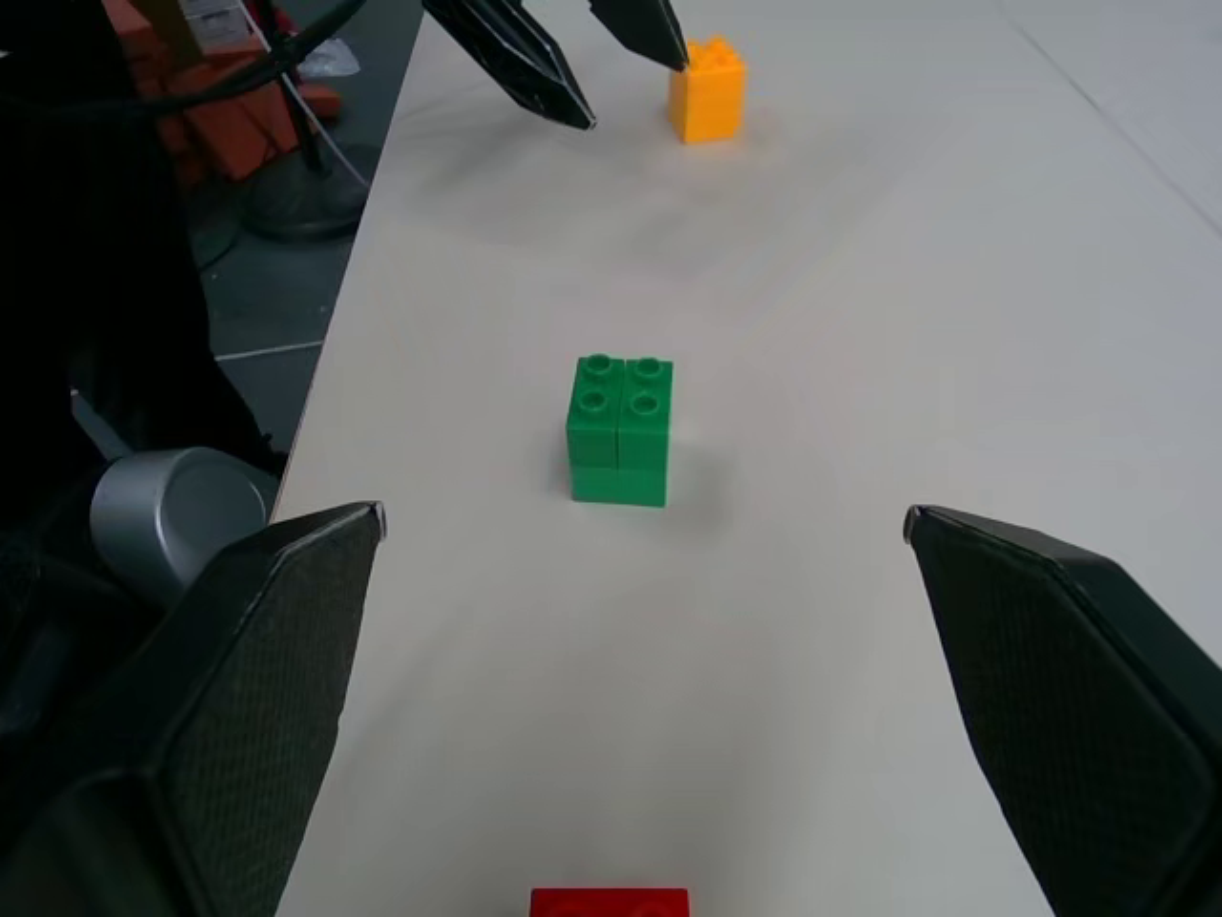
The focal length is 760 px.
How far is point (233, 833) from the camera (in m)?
0.061
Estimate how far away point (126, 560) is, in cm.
34.9
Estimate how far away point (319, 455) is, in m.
0.283
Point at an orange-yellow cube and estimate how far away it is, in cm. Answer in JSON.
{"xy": [711, 90], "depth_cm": 36.7}
